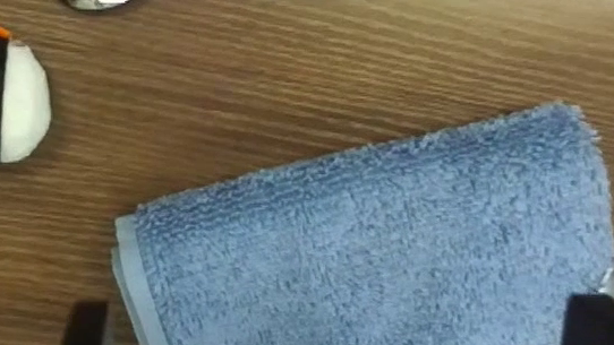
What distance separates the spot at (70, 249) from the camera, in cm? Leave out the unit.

31.0

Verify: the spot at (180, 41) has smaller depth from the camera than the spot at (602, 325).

No

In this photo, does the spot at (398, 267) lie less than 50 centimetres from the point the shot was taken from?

Yes

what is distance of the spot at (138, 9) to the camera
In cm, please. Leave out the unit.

30.1

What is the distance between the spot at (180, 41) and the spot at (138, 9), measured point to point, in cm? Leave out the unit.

1.9

